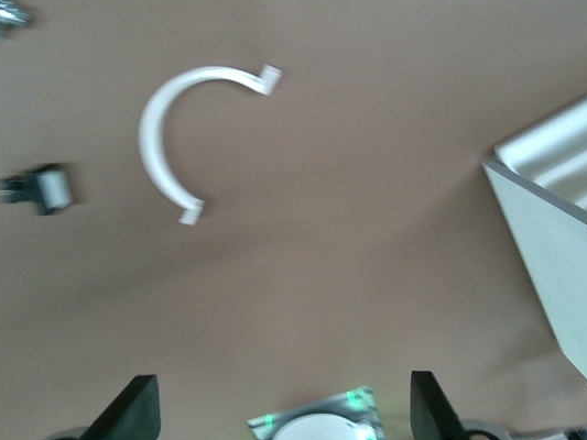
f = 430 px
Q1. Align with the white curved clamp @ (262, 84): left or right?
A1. left

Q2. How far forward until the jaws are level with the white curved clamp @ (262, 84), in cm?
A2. 29.8 centimeters

